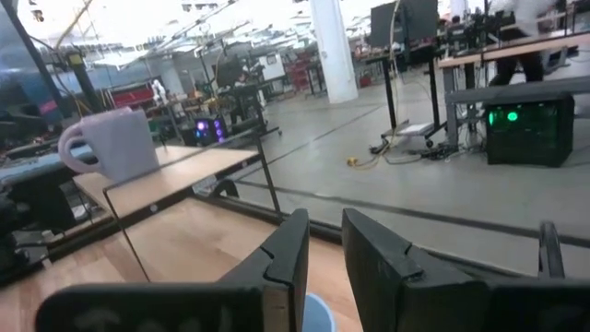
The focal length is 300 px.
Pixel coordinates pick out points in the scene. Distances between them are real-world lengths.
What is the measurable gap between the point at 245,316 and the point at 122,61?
5.294m

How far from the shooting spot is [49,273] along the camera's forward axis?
56.1 centimetres

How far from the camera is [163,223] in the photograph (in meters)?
0.666

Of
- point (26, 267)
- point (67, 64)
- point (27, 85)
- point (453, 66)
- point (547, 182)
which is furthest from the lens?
point (453, 66)

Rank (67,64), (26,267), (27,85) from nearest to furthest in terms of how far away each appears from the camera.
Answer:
1. (26,267)
2. (27,85)
3. (67,64)

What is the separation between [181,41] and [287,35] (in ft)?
6.025

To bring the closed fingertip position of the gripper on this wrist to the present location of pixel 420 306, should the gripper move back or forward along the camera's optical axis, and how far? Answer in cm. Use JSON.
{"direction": "back", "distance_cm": 5.1}

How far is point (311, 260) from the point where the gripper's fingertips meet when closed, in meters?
0.327

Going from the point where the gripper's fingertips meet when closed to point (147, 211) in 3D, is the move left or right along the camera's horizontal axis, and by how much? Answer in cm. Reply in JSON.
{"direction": "left", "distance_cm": 17.9}

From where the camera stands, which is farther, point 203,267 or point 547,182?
point 547,182

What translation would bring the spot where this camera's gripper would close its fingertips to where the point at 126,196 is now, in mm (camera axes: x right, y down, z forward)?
(-228, 20, 274)

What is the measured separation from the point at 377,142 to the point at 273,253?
379.0 centimetres

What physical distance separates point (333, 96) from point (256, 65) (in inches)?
57.12

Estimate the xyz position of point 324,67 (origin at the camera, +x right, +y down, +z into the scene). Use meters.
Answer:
(0.512, -1.751, 5.278)

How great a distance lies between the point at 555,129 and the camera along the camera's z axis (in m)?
2.161

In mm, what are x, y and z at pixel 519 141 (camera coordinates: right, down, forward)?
(1749, -200, 2321)

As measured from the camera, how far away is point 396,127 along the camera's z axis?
3632 millimetres

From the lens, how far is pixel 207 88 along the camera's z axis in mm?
4966

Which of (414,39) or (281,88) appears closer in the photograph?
(414,39)

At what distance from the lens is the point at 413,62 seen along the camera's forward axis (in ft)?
9.672

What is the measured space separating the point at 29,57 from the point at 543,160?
3003 mm

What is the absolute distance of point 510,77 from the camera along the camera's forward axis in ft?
9.941

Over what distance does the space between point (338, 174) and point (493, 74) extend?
6.401ft

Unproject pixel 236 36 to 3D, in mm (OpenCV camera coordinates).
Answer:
(-1013, -2228, 5091)

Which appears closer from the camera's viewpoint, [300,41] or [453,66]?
[453,66]

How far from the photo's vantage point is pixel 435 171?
102.73 inches

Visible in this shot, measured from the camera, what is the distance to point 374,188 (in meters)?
2.561
